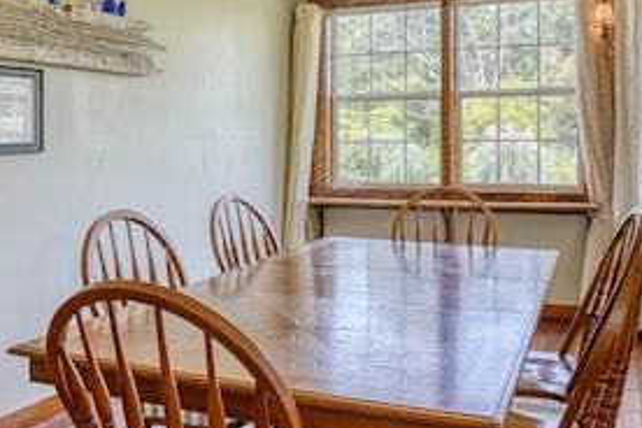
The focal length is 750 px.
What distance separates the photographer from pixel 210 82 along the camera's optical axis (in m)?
4.20

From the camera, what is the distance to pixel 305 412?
1.36m

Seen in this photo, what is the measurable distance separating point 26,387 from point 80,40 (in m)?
1.42

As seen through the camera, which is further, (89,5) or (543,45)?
(543,45)

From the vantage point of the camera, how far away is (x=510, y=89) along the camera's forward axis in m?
4.84

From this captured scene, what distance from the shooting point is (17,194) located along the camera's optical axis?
2.93 meters

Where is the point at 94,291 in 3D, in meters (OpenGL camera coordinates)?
(-0.36, -0.12, -1.21)

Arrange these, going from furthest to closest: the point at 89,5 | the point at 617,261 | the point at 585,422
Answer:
the point at 89,5, the point at 617,261, the point at 585,422

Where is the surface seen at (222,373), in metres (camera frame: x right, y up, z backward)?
(-0.19, -0.29, -1.43)

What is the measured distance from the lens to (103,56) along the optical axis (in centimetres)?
326

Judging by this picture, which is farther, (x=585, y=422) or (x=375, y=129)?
(x=375, y=129)

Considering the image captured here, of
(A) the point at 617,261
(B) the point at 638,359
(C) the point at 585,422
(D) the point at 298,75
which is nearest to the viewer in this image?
(C) the point at 585,422

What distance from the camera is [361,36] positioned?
17.0ft

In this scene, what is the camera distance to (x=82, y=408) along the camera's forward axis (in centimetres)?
135

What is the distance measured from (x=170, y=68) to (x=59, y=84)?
2.74ft

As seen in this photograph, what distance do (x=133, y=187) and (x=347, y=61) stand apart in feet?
7.12

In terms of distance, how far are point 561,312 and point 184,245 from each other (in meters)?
2.42

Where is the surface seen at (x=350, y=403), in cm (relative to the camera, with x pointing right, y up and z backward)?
(5, -32, -131)

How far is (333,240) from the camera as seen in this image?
322 centimetres

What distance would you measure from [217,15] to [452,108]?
1.70 metres

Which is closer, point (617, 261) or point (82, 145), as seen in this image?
point (617, 261)

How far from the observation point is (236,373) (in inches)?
55.8

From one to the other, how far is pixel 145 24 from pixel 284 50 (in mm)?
1686
